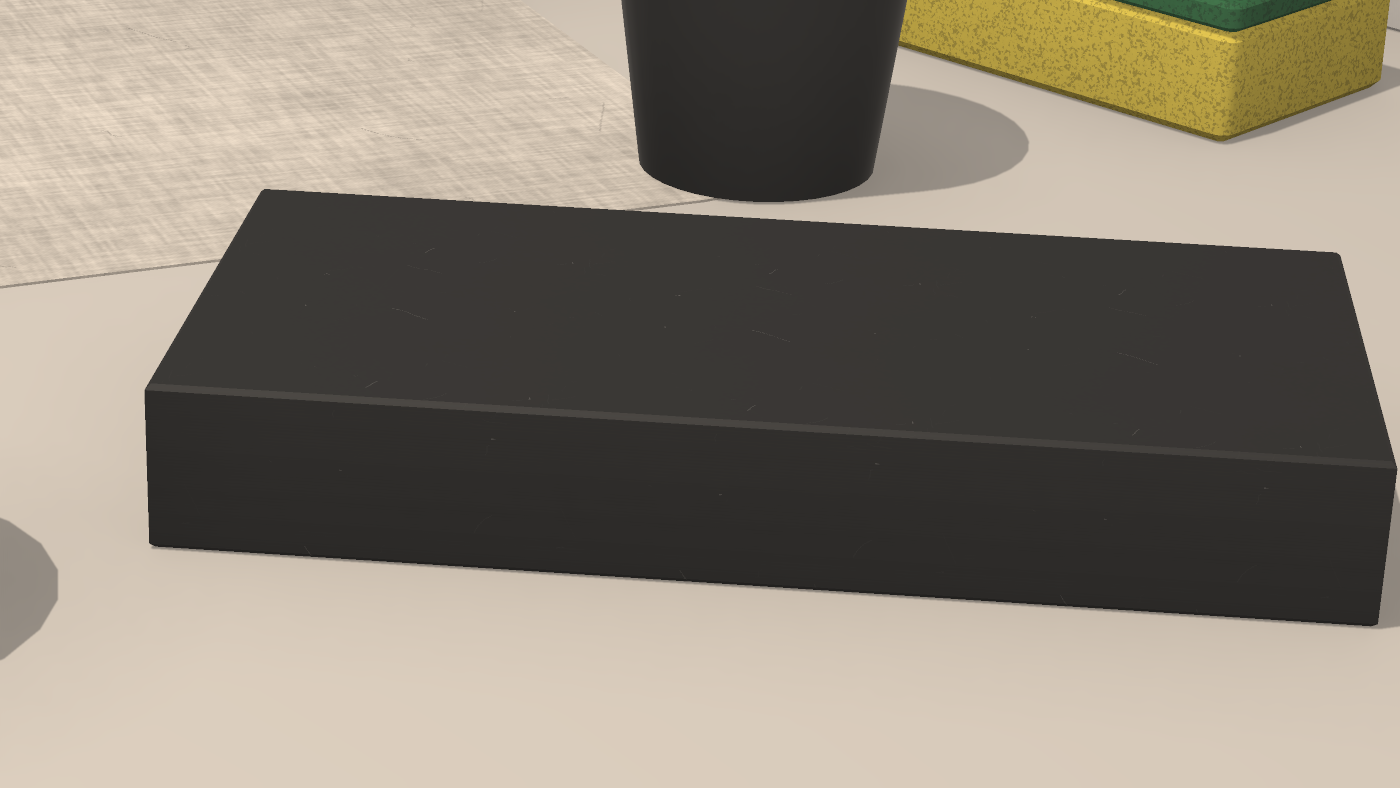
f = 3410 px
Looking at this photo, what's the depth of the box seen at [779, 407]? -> ~20 inches
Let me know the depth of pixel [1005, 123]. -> ~28 inches
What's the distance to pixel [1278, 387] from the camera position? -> ~20 inches
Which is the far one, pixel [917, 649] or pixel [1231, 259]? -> Pixel [1231, 259]
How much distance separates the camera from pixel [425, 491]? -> ~20 inches
